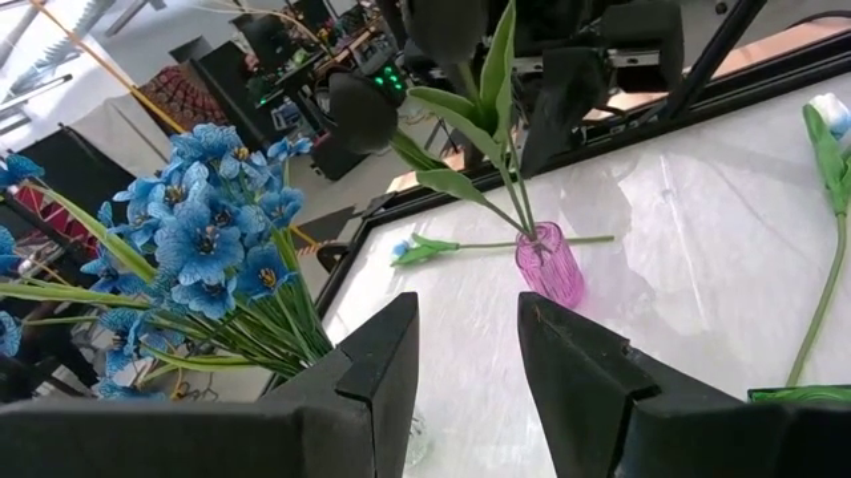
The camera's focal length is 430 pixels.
Right now, the blue flowers at (200, 246) is 0.127 m from the gripper tips.
The pink vase at (551, 263) lies at roughly 0.394 m from the camera.
Projected onto the approach axis, the distance from the fingertips to the dark tulips at (362, 109) comes to 0.139 m.
Measured sideways from the fingers, the position of the dark tulips at (362, 109) is 0.045 m left.
Relative to my fingers, the pink vase at (551, 263) is on my right.
